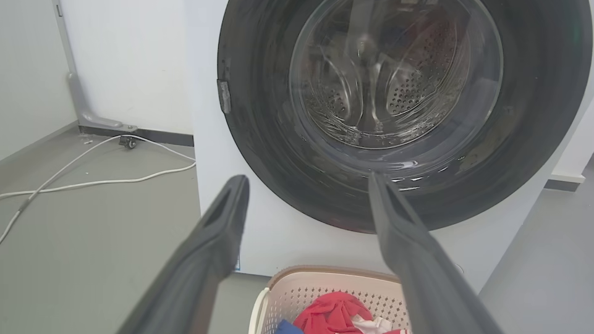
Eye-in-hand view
Prompt: Can you tell how far pixel column 109, row 161 is from the camera? Round it. Write numbers in words.
Response: One hundred ten centimetres.

Prompt: Can you measure pixel column 368, row 154 to pixel column 360, row 165? Round it. Write numbers in words.
Response: Three centimetres.

Prompt: What's nearer the camera in this picture, pixel column 207, row 36 or pixel column 368, row 154?
Response: Pixel column 207, row 36.

Prompt: Let me know the depth of pixel column 360, row 165. Round it. Write numbers in words.
Response: Fifty-two centimetres.

Prompt: Is pixel column 555, row 105 farther from the camera than pixel column 573, row 328?
Response: Nope.

Prompt: what depth is pixel column 79, row 38 at
Round it. Write numbers in words.
Response: One hundred six centimetres.

Prompt: I'd like to know the distance between pixel column 555, row 105 and pixel column 79, row 38. Round it. Write numbers in words.
Response: One hundred thirty-four centimetres.

